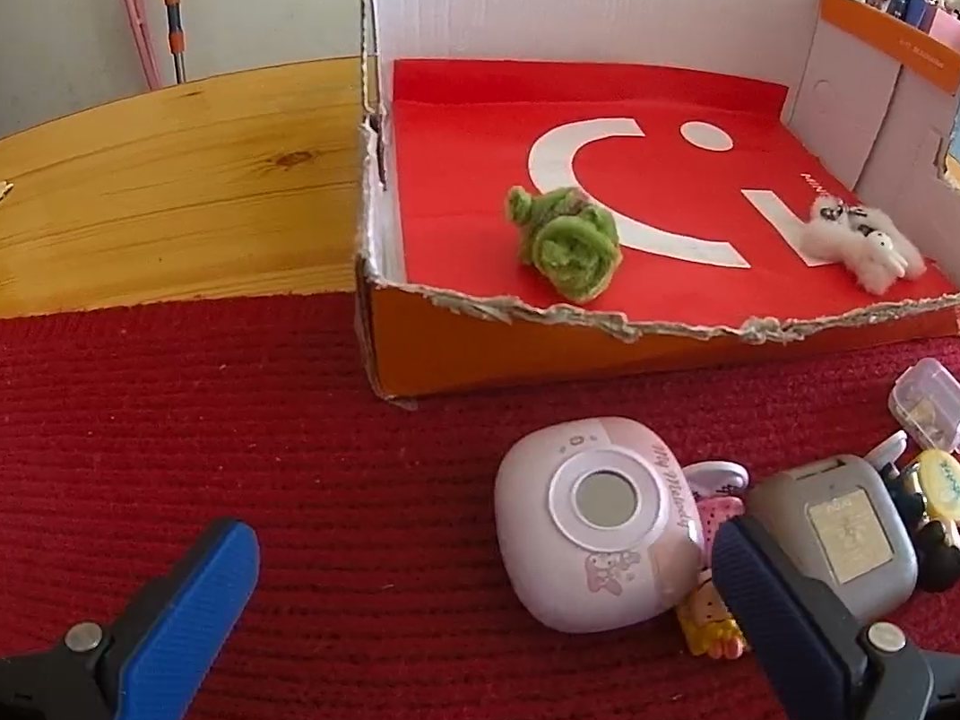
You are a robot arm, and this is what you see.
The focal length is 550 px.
Which way should the cut-down cardboard box at pixel <704, 91> slide to get closer to the centre of the photo, right or left? Answer: Left.
If someone looks at this photo as it is, which side, right or left, should they search for the cut-down cardboard box at pixel <704, 91>? Answer: Right.
